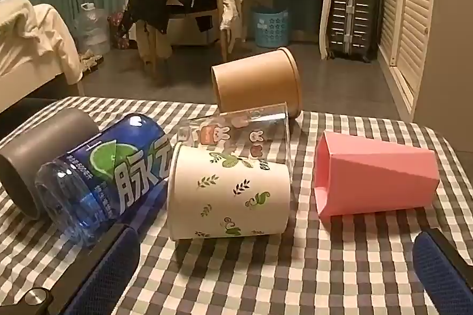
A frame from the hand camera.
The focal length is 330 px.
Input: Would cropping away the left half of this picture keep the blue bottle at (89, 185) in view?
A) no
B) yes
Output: A
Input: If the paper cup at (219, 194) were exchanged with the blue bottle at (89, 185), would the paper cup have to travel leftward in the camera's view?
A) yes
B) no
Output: A
